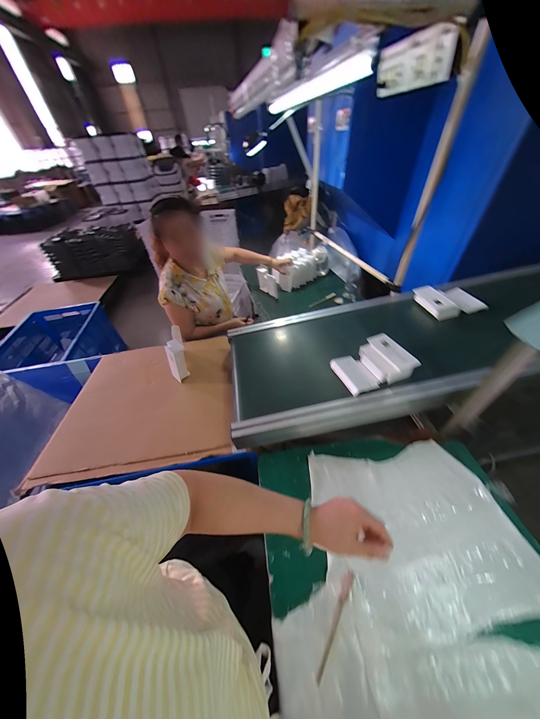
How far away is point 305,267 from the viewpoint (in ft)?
4.432

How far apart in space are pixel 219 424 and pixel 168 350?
33.3 cm

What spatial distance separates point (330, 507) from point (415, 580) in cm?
31.2

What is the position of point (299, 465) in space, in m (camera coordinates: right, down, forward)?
(0.085, 0.302, 0.648)

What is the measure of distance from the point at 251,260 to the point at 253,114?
701 millimetres

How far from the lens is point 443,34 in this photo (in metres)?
0.626

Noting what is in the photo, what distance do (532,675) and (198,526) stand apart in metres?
0.615

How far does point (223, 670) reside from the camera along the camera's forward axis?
9.67 inches

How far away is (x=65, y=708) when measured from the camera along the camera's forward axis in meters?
0.134

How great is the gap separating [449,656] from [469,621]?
7.0 centimetres

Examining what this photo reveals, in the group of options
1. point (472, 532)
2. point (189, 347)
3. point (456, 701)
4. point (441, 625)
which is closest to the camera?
point (456, 701)

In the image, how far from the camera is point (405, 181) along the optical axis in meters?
1.257

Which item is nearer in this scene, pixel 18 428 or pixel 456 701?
pixel 456 701

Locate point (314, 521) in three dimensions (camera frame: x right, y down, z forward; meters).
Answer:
(0.071, 0.259, 0.363)

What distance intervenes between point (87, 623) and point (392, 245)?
186.3cm

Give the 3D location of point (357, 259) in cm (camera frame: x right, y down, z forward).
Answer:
(51.0, -58.5, 133.6)

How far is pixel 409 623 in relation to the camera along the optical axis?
1.416ft

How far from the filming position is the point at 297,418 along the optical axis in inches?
23.92

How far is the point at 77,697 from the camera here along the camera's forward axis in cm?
14.1

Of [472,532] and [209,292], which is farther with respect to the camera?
[209,292]

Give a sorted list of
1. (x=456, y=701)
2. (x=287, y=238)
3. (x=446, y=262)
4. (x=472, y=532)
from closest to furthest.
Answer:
(x=456, y=701), (x=472, y=532), (x=446, y=262), (x=287, y=238)

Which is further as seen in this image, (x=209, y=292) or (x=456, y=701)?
(x=209, y=292)

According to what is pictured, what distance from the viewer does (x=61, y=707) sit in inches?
5.23
